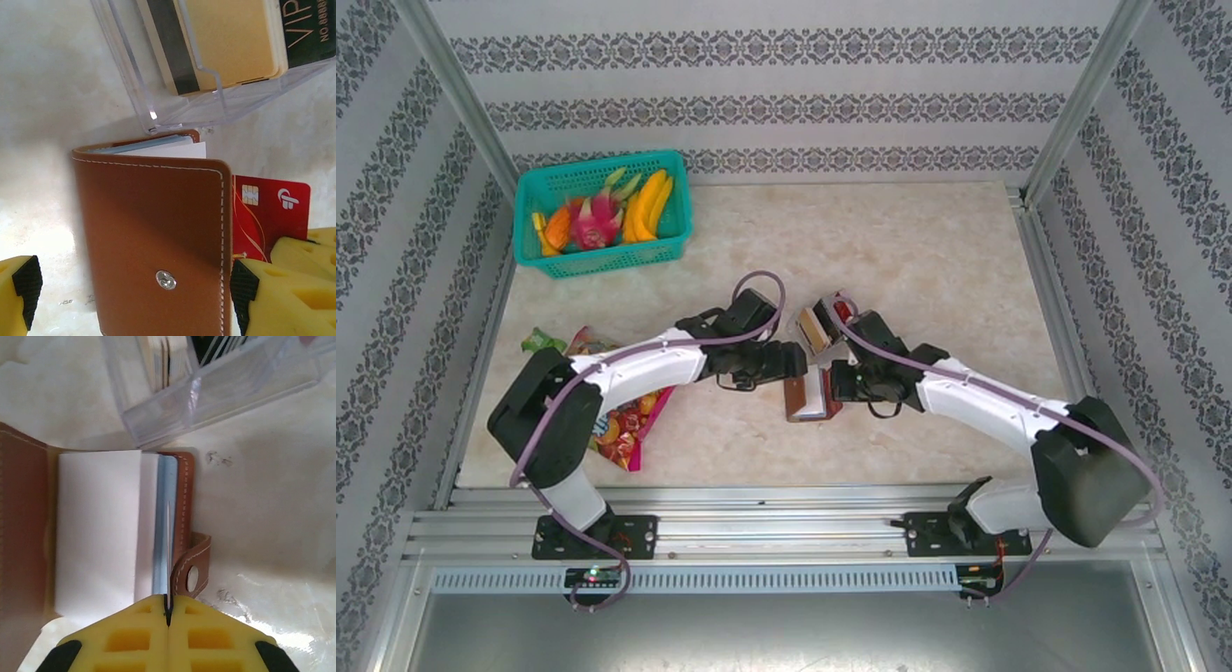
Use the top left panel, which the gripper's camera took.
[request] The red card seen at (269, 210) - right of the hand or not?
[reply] Yes
